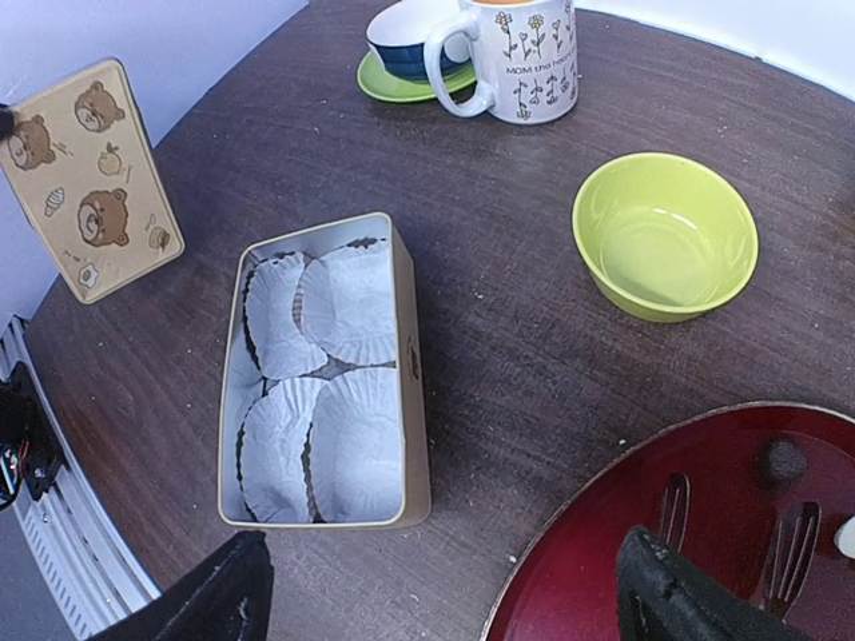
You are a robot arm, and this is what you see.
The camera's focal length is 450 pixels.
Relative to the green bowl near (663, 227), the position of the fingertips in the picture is lower.
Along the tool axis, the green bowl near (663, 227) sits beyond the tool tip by 21.3 centimetres.
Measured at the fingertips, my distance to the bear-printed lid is 36.5 centimetres.
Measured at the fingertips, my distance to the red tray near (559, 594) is 16.3 centimetres.
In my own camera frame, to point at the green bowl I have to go up.
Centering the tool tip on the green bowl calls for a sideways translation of 15.1 centimetres to the right.
